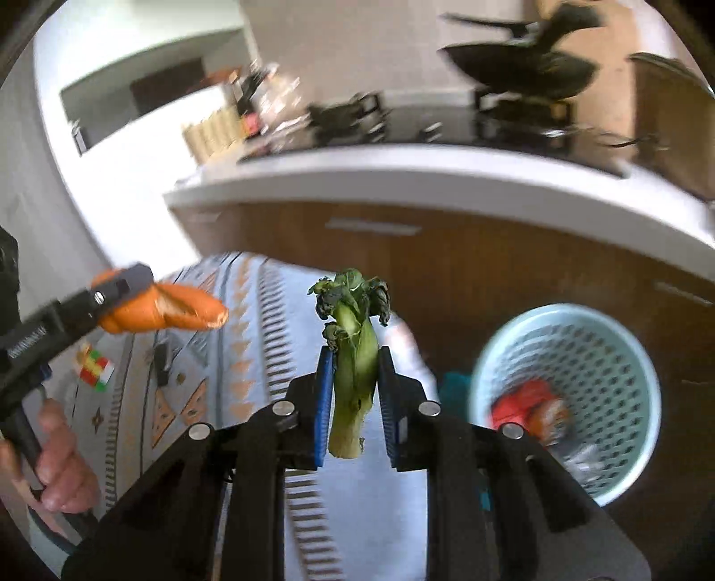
> Which one is closer up, the surface at x=569, y=338 or the surface at x=422, y=518?
A: the surface at x=422, y=518
B: the surface at x=569, y=338
A
> How far does the camera sit from the surface at x=398, y=312?
A: 982 millimeters
B: 523 millimeters
B
> Of the two, the surface at x=350, y=101 and the surface at x=466, y=427, which one is farther back?
A: the surface at x=350, y=101
B: the surface at x=466, y=427
A
> Of the surface at x=473, y=227 and the surface at x=392, y=494, is the latter farther from the camera?
A: No
B: Yes
A
> Find the distance between the surface at x=569, y=338 and the surface at x=466, y=427.
A: 369 millimeters
B: 664 millimeters
C: 205 millimeters
D: 1194 millimeters
A
> Can you measure the surface at x=422, y=518 to the surface at x=473, y=227?
A: 147 millimeters
B: 677 millimeters
C: 315 millimeters
C
> how far is the surface at x=398, y=312 from the surface at x=392, y=494 in real life
A: 376 millimeters
B: 163 millimeters
C: 247 millimeters
D: 107 millimeters
A
